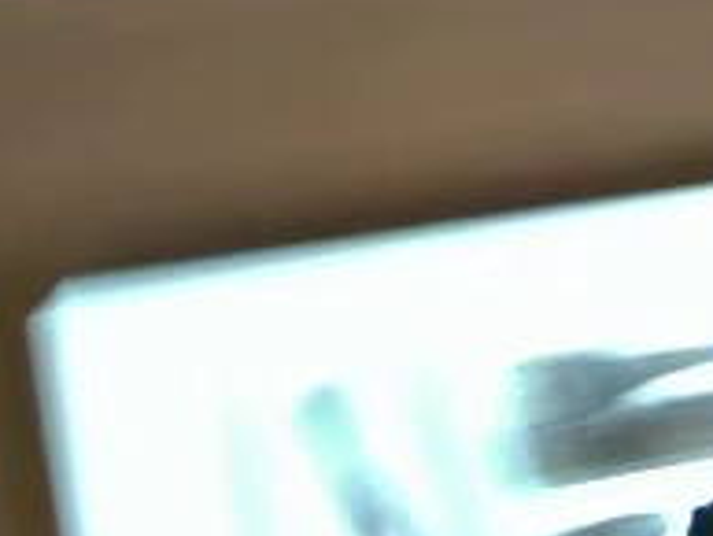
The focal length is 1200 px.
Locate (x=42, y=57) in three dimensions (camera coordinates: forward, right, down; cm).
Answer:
(62.4, -16.9, -11.3)

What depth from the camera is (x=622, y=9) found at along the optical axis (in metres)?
0.70

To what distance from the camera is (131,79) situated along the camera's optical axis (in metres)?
0.63

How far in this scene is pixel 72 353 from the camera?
0.52 meters

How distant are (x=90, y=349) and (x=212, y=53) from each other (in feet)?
0.65

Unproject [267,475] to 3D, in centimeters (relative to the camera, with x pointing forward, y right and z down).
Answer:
(56.3, -4.3, 9.4)

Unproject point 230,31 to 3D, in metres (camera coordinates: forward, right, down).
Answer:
(0.649, -0.069, -0.129)

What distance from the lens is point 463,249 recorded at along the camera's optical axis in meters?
0.57

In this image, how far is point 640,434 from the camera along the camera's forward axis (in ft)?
1.96

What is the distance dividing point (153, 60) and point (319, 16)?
0.10 metres

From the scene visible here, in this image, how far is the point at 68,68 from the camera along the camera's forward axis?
625mm

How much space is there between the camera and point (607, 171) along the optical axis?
65.4 centimetres

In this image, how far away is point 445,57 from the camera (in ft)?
2.18

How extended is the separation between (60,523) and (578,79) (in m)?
0.36

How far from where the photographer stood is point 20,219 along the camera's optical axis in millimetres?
589
